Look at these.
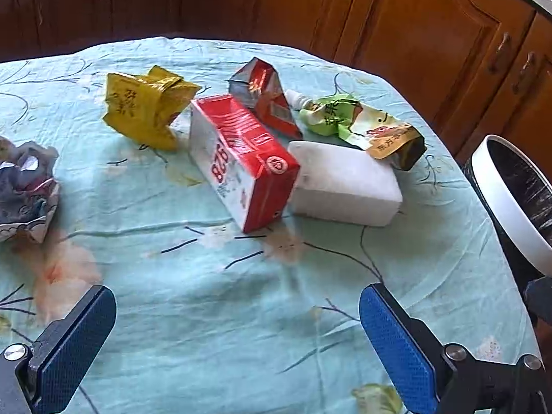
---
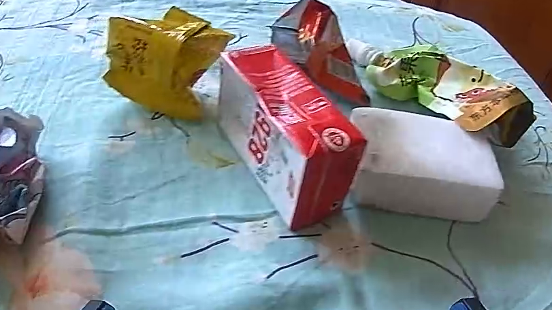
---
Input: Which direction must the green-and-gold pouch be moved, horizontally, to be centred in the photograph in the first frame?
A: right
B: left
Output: B: left
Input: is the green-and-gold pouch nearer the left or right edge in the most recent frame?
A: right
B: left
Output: A: right
